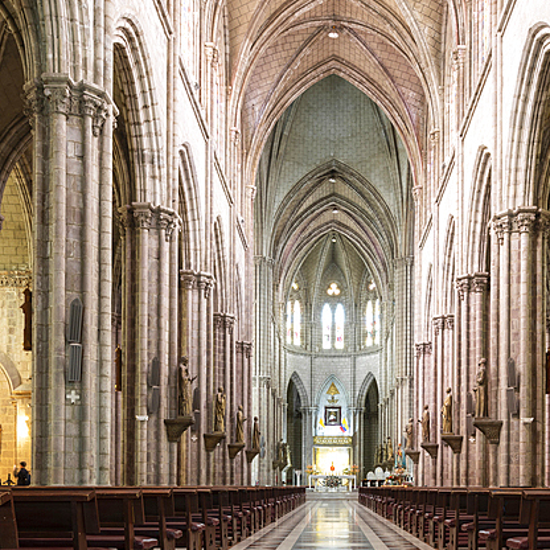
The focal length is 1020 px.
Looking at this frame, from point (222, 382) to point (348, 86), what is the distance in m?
19.4

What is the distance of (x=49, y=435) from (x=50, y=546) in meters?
5.97

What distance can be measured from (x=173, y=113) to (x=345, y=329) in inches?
1682

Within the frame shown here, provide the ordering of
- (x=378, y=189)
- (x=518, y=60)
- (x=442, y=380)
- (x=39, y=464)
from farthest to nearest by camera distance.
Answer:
(x=378, y=189) > (x=442, y=380) > (x=518, y=60) > (x=39, y=464)

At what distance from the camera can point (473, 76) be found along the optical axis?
84.6 ft

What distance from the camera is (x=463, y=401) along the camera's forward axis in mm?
26393

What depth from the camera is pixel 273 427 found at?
2079 inches

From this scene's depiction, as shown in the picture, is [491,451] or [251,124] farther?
[251,124]

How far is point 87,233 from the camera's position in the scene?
45.1ft

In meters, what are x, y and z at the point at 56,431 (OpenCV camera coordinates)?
(-2.75, 1.98, 13.13)

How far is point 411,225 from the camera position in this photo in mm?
45956

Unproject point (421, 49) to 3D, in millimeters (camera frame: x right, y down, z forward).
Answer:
(4719, -7267, 32477)

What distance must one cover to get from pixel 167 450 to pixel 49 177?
824 centimetres

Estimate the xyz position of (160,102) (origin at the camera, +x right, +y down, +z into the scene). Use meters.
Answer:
(-2.24, -3.40, 20.18)

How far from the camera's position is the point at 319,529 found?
64.2 ft

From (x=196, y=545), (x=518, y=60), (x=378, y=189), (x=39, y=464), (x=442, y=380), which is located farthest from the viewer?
(x=378, y=189)

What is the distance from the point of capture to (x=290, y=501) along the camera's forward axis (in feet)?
109

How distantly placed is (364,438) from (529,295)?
147 ft

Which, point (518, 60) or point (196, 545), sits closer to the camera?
point (196, 545)

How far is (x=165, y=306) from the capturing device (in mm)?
20335

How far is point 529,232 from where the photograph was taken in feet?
65.9

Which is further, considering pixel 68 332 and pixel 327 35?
pixel 327 35

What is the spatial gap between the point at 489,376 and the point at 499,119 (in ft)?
19.6
